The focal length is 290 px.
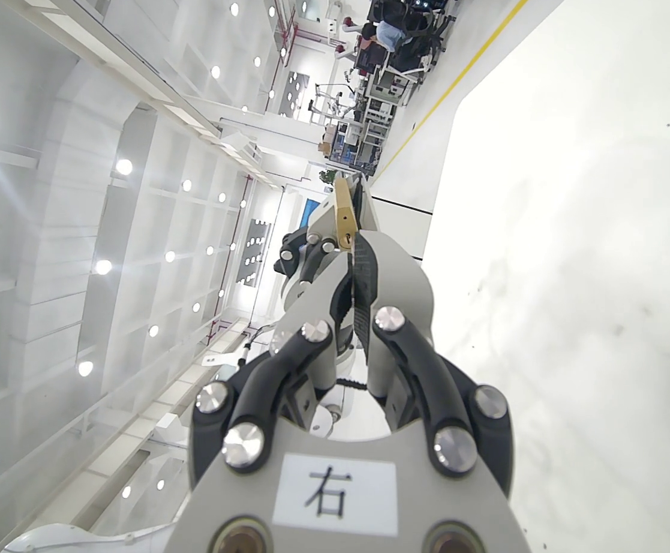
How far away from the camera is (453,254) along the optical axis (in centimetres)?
44.6

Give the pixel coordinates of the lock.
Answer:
(343, 212)

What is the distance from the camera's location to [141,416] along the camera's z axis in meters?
5.26

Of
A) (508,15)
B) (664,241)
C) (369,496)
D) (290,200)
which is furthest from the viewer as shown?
(290,200)

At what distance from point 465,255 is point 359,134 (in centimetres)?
607.7

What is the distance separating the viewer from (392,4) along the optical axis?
3213 mm

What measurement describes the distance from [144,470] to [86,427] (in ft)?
4.04

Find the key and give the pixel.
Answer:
(349,266)

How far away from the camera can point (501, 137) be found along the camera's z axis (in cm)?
35.5

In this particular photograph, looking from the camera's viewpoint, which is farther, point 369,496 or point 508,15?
point 508,15

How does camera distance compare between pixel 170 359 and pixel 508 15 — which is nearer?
pixel 508 15

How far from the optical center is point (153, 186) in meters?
4.55

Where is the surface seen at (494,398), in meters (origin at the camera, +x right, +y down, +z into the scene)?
(0.039, 0.029, 0.069)

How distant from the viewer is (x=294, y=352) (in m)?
0.08

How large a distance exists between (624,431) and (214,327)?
294.11 inches

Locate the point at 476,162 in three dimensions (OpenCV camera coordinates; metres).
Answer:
(0.219, -0.173, 0.414)

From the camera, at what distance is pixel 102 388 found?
15.052 ft

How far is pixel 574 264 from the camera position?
0.723 feet

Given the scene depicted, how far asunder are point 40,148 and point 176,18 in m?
2.70
